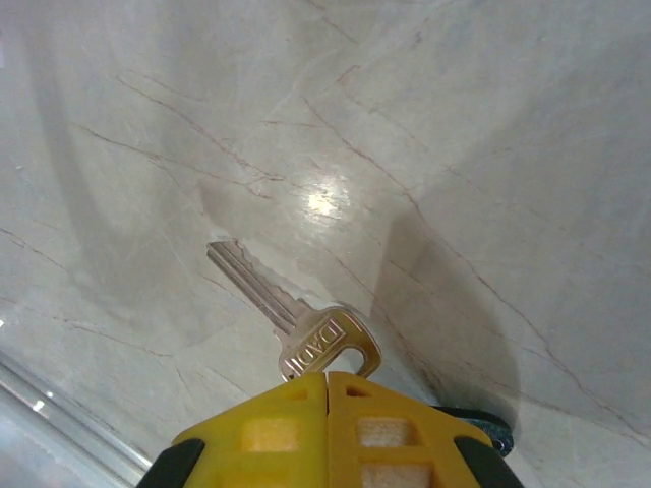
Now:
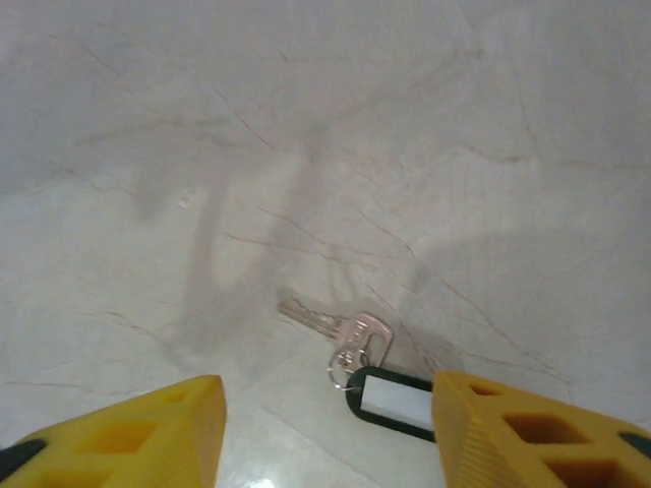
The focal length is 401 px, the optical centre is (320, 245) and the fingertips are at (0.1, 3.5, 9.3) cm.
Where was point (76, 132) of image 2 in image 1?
out of view
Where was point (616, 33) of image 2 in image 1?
out of view
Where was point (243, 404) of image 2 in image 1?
[188, 360]
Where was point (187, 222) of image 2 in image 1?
[19, 99]
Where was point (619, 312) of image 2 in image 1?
out of view
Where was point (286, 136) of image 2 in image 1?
out of view
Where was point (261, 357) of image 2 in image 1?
[195, 317]
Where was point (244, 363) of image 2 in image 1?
[177, 319]
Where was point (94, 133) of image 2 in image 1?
out of view
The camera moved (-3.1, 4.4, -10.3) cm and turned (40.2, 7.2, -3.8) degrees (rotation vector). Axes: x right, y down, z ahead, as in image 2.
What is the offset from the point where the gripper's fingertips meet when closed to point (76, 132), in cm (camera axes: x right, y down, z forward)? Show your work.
Same point in image 1: out of view, so can't triangulate
Depth by eye ≈ 24.8 cm
Right of the camera ≈ -15.3 cm
Down from the camera ≈ -7.1 cm
Offset = (right, down, depth) − fingertips = (-15.3, -7.1, 24.8) − (0.1, 3.5, 9.3) = (-15.4, -10.6, 15.5) cm
Would closing now pinch that exact spot? no
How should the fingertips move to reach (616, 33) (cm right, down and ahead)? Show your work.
Same point in image 1: out of view, so can't triangulate
Depth by eye ≈ 16.6 cm
Right of the camera ≈ 12.4 cm
Down from the camera ≈ -8.9 cm
Offset = (right, down, depth) − fingertips = (12.4, -8.9, 16.6) − (0.1, 3.5, 9.3) = (12.3, -12.4, 7.3) cm
Would closing now pinch that exact spot? no
